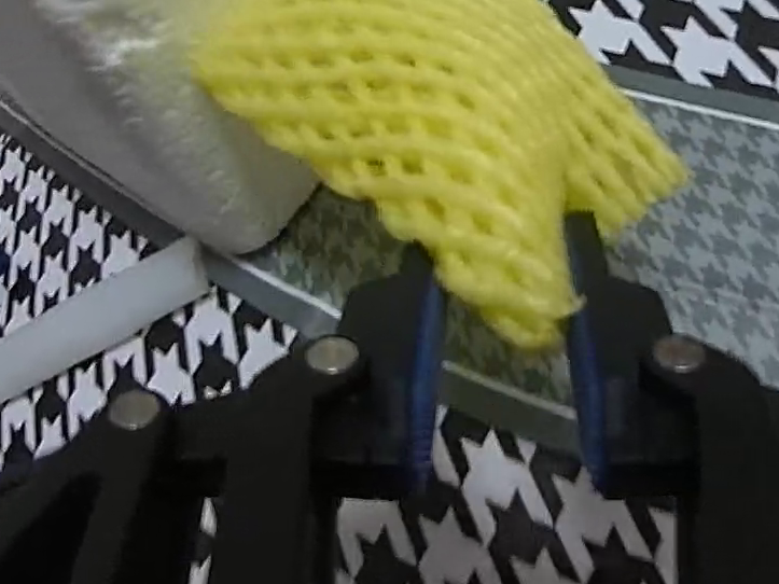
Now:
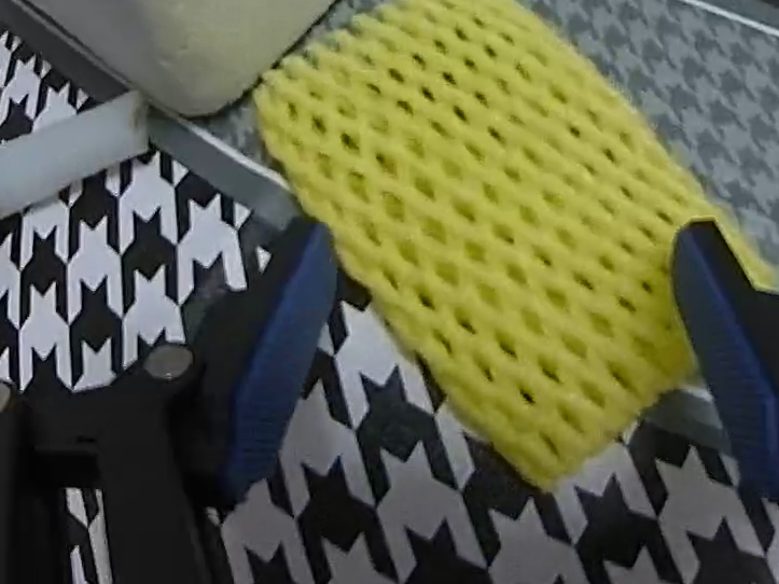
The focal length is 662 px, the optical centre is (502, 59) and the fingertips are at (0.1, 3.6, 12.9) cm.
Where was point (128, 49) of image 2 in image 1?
[178, 204]
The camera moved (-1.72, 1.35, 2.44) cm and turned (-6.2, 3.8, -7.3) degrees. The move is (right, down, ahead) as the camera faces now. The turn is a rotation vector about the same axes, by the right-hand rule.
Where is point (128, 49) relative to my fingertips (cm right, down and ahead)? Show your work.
In image 1: (178, 204)
Lens distortion: too large to triangulate
Estimated depth ≈ 14.0 cm
Right of the camera ≈ -8.9 cm
Down from the camera ≈ -0.2 cm
Offset = (right, down, depth) - fingertips = (-8.9, -0.2, 14.0) - (0.1, 3.6, 12.9) = (-9.0, -3.8, 1.1) cm
Between the fingers? no
